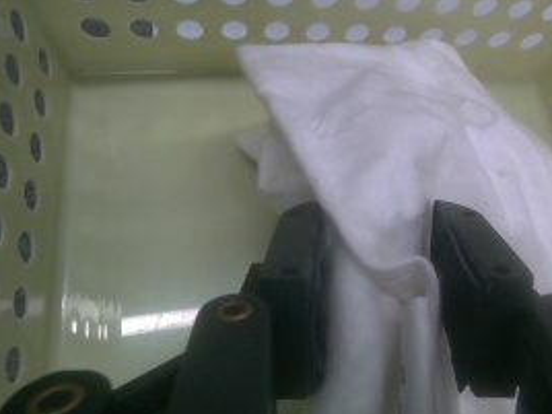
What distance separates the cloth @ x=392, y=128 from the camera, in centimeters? 11.3cm.
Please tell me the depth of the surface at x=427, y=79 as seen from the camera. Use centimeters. 14.9cm.
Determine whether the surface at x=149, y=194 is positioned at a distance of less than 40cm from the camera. Yes.
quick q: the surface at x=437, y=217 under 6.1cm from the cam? No.
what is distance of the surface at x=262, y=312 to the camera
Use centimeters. 7.0cm.
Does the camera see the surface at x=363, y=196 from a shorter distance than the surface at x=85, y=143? Yes.
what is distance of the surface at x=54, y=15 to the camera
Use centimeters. 14.8cm.
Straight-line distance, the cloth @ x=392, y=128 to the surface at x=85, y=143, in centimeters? 10.9cm.
